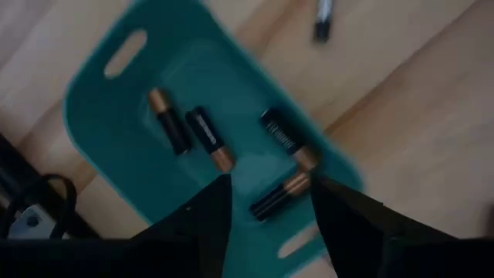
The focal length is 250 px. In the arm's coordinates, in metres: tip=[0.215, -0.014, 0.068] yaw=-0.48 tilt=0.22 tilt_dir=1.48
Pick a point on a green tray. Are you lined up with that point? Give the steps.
Green tray: at (101, 132)
Going straight down, the gripper lands at: (271, 153)
Error right in the picture ≈ -0.103 m
Error up in the picture ≈ 0.018 m
Picture right, in the arm's axes = (cos(yaw), sin(yaw)) = (cos(-0.48), sin(-0.48)) = (0.887, -0.462)
Picture up, in the arm's axes = (-sin(yaw), cos(yaw)) = (0.462, 0.887)
Move = error right * picture right + error up * picture up = -0.103 * (0.887, -0.462) + 0.018 * (0.462, 0.887) = (-0.083, 0.064) m
New position = tip + move = (0.215, -0.014) + (-0.083, 0.064) = (0.132, 0.050) m
Distance to move = sqrt((-0.083)^2 + 0.064^2) = 0.105 m
Lined up (within 0.02 m)? 0.105 >= 0.02, so no
